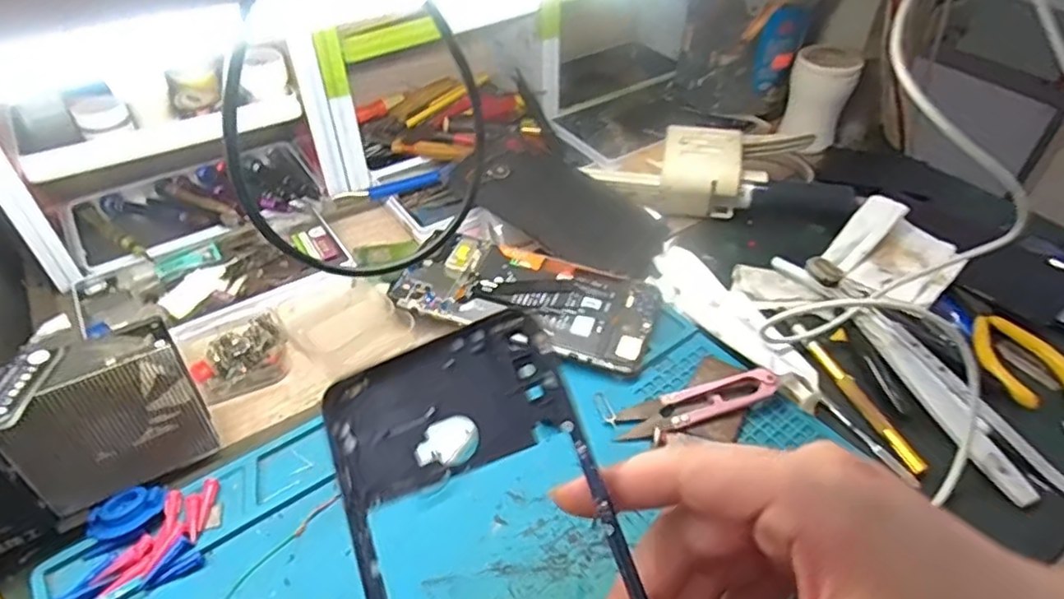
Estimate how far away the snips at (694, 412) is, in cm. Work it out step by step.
Edge pixels: (616, 439), (778, 383)
True size across the view ≈ 10.1 cm
Size in pixels = sqrt((778 - 616)^2 + (439 - 383)^2) = 171 px
Focal length ≈ 640 px
Distance from the camera = focal length * true size / size in pixels = 640 * 10.1 / 171 = 37.8 cm
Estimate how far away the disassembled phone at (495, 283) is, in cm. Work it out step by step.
Edge pixels: (402, 271), (649, 344)
True size across the view ≈ 17.5 cm
Size in pixels = sqrt((649 - 402)^2 + (344 - 271)^2) = 258 px
Distance from the camera = focal length * true size / size in pixels = 640 * 17.5 / 258 = 43.4 cm
